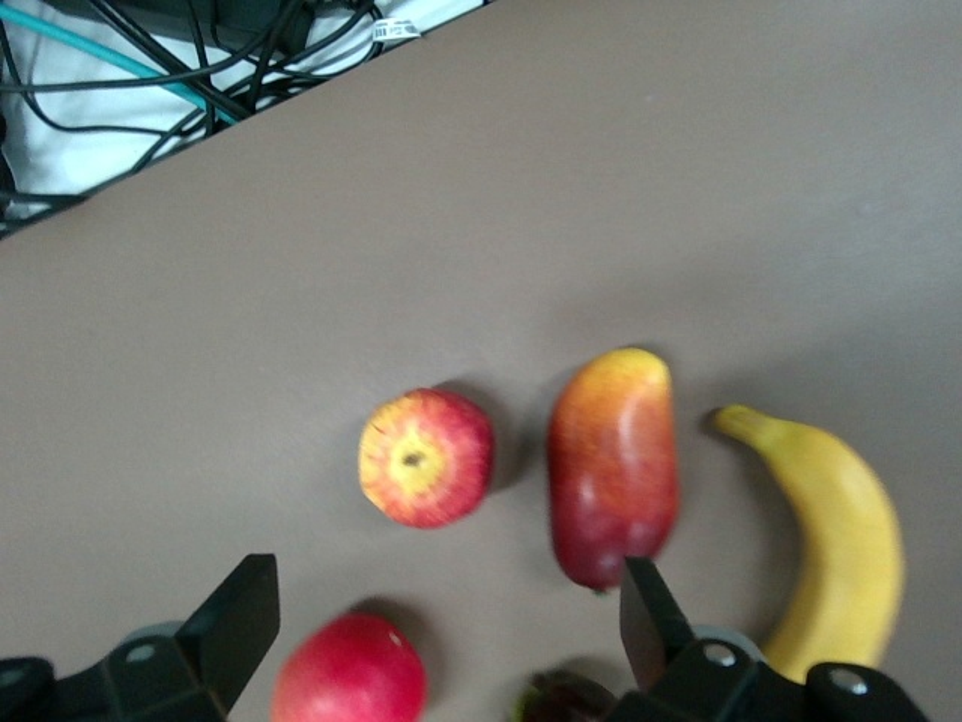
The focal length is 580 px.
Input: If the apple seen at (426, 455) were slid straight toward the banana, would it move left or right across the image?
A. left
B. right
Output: B. right
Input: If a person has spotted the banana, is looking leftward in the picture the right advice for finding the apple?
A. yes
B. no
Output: A. yes
